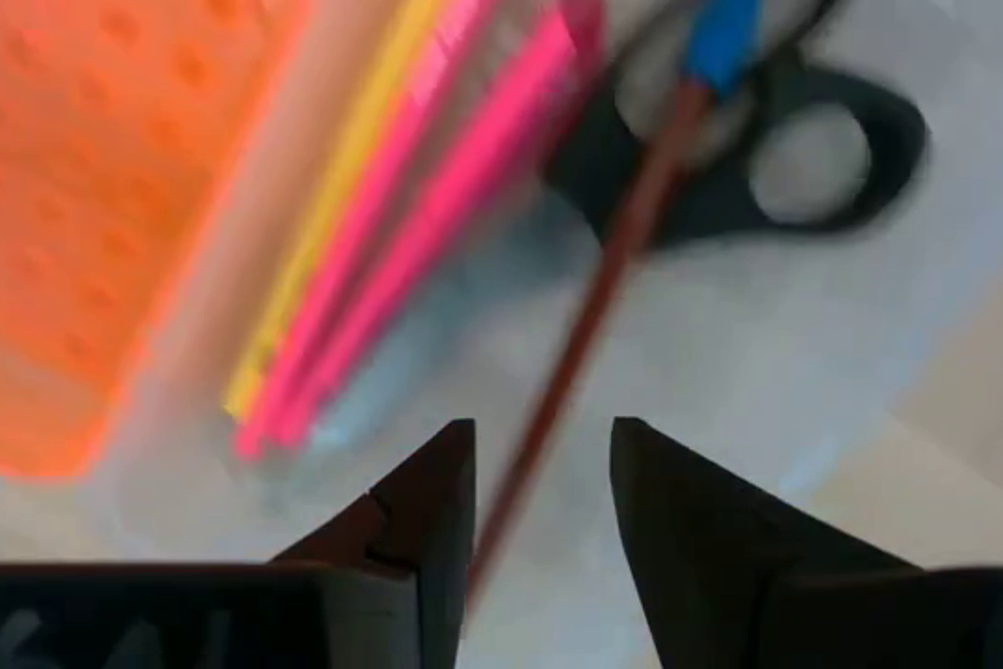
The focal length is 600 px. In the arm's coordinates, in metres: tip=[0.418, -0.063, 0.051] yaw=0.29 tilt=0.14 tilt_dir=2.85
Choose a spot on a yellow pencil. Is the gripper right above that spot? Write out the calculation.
Yellow pencil: pixel (342, 205)
Where the gripper would land: (546, 368)
Error right in the picture ≈ -0.043 m
Error up in the picture ≈ 0.040 m
Picture right, in the arm's axes = (cos(yaw), sin(yaw)) = (cos(0.29), sin(0.29)) = (0.958, 0.286)
Picture up, in the arm's axes = (-sin(yaw), cos(yaw)) = (-0.286, 0.958)
Move = error right * picture right + error up * picture up = -0.043 * (0.958, 0.286) + 0.040 * (-0.286, 0.958) = (-0.053, 0.026) m
New position = tip + move = (0.418, -0.063) + (-0.053, 0.026) = (0.365, -0.037) m
Distance to move = sqrt((-0.053)^2 + 0.026^2) = 0.059 m
Lined up (within 0.02 m)? 0.059 >= 0.02, so no
